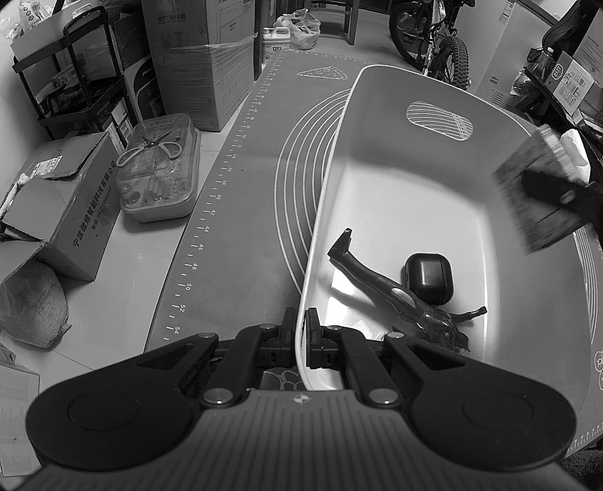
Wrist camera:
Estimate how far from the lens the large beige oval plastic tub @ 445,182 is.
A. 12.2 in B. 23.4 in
A. 12.2 in

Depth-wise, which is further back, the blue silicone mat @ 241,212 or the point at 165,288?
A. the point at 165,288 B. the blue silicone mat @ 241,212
B. the blue silicone mat @ 241,212

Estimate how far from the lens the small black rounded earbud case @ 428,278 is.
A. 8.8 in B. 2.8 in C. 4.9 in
A. 8.8 in

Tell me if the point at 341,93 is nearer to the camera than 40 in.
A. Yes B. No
A. Yes

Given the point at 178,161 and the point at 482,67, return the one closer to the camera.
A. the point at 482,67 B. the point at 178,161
B. the point at 178,161

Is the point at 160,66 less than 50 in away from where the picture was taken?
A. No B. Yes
B. Yes

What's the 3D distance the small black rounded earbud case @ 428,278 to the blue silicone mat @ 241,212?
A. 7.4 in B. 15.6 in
A. 7.4 in

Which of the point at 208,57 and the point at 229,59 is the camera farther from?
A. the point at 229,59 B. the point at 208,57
A. the point at 229,59

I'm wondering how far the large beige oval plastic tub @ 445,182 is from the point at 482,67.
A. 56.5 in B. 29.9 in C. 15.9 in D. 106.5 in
A. 56.5 in

